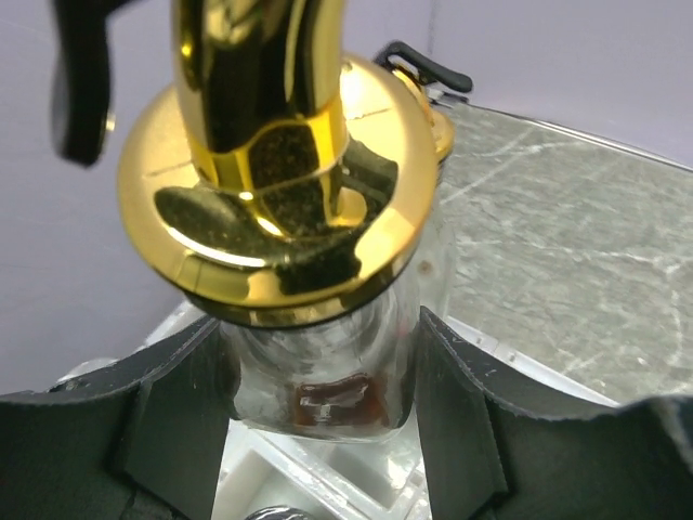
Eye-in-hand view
Q: Is the separation between the point at column 638, row 374 and the camera under 20 cm? Reply YES or NO.
A: NO
Q: Is the camera more than 3.2 cm away from the point at column 108, row 502? Reply YES or NO.
A: YES
Q: From the camera, how far is the point at column 171, row 415?
A: Roughly 8.1 cm.
Q: hey which is further back, the point at column 217, row 196 or the point at column 340, row 455
A: The point at column 340, row 455 is the farther one.
Q: I need to know: is the point at column 106, row 192 over 59 cm from the camera? Reply YES or NO.
A: NO
Q: What distance separates the point at column 96, row 320 from the camera?
A: 33.5 cm from the camera.
Q: How far do you reckon the point at column 638, row 374 is from the point at column 340, row 455?
A: Looks like 27.8 cm.
